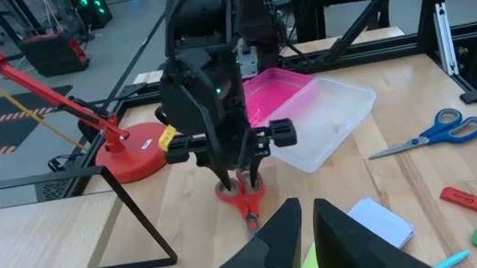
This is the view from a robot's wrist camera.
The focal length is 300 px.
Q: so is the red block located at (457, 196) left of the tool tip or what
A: Nope.
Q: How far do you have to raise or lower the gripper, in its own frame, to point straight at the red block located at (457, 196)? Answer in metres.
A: Down: 0.121 m.
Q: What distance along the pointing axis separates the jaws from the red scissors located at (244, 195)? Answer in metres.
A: Approximately 0.307 m.
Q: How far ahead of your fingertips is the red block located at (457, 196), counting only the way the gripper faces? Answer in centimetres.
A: Approximately 25.3 cm.
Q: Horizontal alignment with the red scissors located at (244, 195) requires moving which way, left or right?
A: Left.
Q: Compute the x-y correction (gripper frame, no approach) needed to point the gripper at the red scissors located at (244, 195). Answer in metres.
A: Left: 0.065 m, down: 0.146 m.
